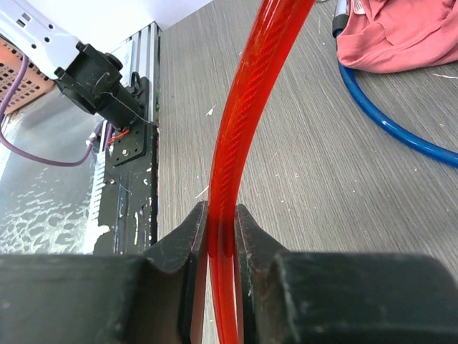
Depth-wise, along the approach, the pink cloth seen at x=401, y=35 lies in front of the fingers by 0.257 m.
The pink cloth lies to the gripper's right.
